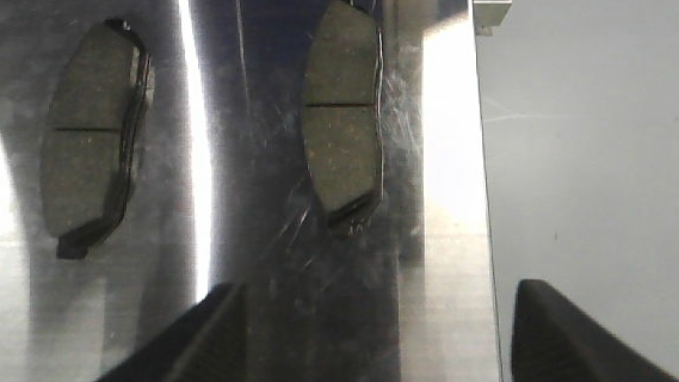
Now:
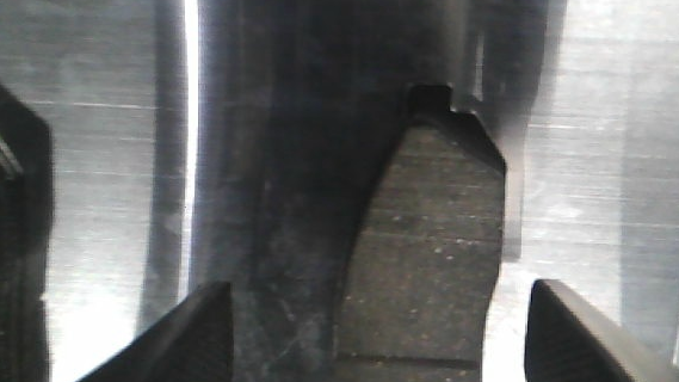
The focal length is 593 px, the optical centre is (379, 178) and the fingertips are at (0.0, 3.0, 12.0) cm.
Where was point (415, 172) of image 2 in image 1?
[334, 17]
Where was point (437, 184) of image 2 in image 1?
[344, 20]
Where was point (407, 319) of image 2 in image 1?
[335, 83]
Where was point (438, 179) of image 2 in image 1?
[344, 18]
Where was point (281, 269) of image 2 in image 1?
[274, 87]
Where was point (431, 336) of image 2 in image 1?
[347, 91]
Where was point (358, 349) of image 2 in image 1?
[312, 100]
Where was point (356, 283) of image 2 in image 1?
[310, 68]
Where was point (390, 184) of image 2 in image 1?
[323, 22]
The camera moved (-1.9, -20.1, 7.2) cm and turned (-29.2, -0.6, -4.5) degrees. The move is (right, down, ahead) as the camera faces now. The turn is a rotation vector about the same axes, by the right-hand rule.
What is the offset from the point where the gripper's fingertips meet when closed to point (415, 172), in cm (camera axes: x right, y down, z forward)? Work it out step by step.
Match in image 1: (334, 17)
Lens distortion: small
Corrected for the turn = (334, 17) rotated by (29.2, 0.6, 4.5) degrees = (358, -406)
Parallax in y = -406 − 172 = -578 px
Pixels from centre = -406 − 178 = -584 px
Depth = (focal length × move down − pixels from centre × move ahead) / parallax = (593 × (-20.1) − (-584) × 7.2) / (-578) = (-11919.3 − (-4204.8)) / (-578) = -7714.5 / (-578) = 13.3 cm
Right of the camera = (x − centre x) × depth / focal length = (415 − 379) × 13.3 / 593 = 0.8 cm
Down from the camera = (y − centre y) × depth / focal length = (172 − 178) × 13.3 / 593 = -0.1 cm
From the fingertips = (right, down, depth) − fingertips = (0.8, -0.1, 13.3) − (0.0, 3.0, 12.0) = (0.8, -3.1, 1.3) cm
Between the fingers? no
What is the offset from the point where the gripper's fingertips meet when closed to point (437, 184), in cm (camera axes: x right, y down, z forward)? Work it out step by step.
Match in image 1: (344, 20)
Lens distortion: small
Corrected for the turn = (344, 20) rotated by (29.2, 0.6, 4.5) degrees = (371, -400)
Parallax in y = -400 − 184 = -584 px
Pixels from centre = -400 − 178 = -578 px
Depth = (focal length × move down − pixels from centre × move ahead) / parallax = (593 × (-20.1) − (-578) × 7.2) / (-584) = (-11919.3 − (-4161.6)) / (-584) = -7757.7 / (-584) = 13.3 cm
Right of the camera = (x − centre x) × depth / focal length = (437 − 379) × 13.3 / 593 = 1.3 cm
Down from the camera = (y − centre y) × depth / focal length = (184 − 178) × 13.3 / 593 = 0.1 cm
From the fingertips = (right, down, depth) − fingertips = (1.3, 0.1, 13.3) − (0.0, 3.0, 12.0) = (1.3, -2.9, 1.3) cm
Between the fingers? no
